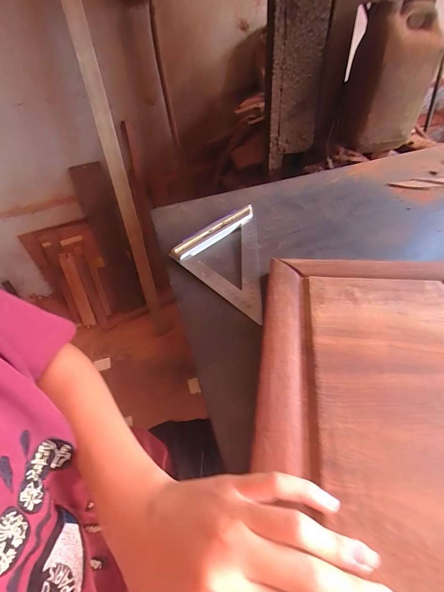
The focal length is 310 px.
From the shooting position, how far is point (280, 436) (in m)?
0.24

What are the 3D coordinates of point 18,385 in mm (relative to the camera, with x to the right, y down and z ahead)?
(-150, 66, 227)

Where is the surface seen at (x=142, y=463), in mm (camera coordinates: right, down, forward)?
(-65, 136, 250)

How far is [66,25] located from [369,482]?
4.027 feet

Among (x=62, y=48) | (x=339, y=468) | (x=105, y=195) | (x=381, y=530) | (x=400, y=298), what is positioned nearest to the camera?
(x=381, y=530)

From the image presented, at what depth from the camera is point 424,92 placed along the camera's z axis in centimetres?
75.1

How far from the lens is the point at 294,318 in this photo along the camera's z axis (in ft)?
1.11

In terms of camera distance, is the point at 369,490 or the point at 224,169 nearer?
the point at 369,490

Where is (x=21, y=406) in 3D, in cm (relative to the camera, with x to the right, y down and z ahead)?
(-15.0, 8.3, 23.1)

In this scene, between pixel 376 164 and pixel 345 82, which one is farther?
pixel 345 82

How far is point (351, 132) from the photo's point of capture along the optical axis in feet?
2.76

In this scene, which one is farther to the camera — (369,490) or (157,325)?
(157,325)

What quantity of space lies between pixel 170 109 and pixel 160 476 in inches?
53.77

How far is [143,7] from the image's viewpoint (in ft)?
3.29

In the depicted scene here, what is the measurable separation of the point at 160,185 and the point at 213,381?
126.2 centimetres

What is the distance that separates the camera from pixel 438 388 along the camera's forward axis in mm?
261

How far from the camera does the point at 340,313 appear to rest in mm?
334

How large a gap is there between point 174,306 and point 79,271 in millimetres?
459

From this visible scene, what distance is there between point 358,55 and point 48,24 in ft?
2.90

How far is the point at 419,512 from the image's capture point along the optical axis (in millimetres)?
198

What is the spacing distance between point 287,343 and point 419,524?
16.2 cm

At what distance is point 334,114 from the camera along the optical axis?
83.8 centimetres

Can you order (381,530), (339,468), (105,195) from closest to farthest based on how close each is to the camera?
(381,530)
(339,468)
(105,195)
